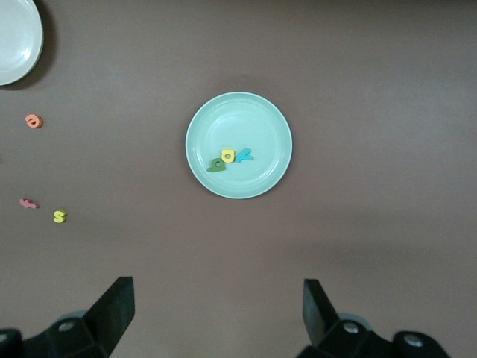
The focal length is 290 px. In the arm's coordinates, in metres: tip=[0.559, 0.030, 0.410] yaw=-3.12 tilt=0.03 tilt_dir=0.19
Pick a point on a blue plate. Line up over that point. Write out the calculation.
Blue plate: pixel (237, 121)
Spot straight below the gripper: (239, 185)
Error right in the picture ≈ -0.001 m
Error up in the picture ≈ 0.123 m
Picture right, in the arm's axes = (cos(yaw), sin(yaw)) = (cos(-3.12), sin(-3.12)) = (-1.000, -0.022)
Picture up, in the arm's axes = (-sin(yaw), cos(yaw)) = (0.022, -1.000)
Move = error right · picture right + error up · picture up = -0.001 · (-1.000, -0.022) + 0.123 · (0.022, -1.000) = (0.004, -0.123) m
Goal = tip + move = (0.559, 0.030) + (0.004, -0.123) = (0.563, -0.093) m
Distance to move = √(0.004² + (-0.123)²) = 0.123 m
Lined up before the move (within 0.02 m)? 0.123 ≥ 0.02, so no
